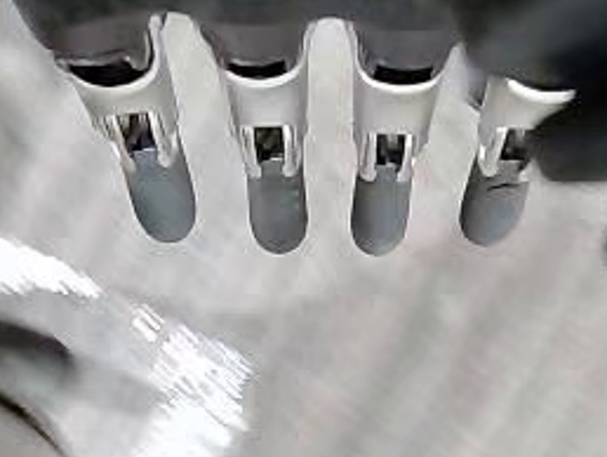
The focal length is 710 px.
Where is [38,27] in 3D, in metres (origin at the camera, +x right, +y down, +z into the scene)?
(-0.035, -0.026, 0.103)

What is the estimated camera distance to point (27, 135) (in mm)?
542

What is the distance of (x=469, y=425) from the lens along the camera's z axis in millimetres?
613

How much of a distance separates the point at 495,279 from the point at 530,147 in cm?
56.8

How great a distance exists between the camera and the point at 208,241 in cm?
56.6

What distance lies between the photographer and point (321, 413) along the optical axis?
583 mm

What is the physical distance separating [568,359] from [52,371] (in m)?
0.444

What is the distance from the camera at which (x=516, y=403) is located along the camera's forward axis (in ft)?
2.044

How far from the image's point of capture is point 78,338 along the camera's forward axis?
1.785 ft

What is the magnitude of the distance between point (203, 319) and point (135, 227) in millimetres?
87

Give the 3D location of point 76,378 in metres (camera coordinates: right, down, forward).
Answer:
(-0.175, 0.116, 0.543)

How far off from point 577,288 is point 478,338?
0.340 feet

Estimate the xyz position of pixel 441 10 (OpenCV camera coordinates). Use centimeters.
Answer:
(1.3, -1.9, 7.0)

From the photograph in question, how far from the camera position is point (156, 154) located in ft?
0.499

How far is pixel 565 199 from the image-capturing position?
0.630m

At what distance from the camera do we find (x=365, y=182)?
0.168 m

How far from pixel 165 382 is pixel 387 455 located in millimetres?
201

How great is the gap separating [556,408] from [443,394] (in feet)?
0.375
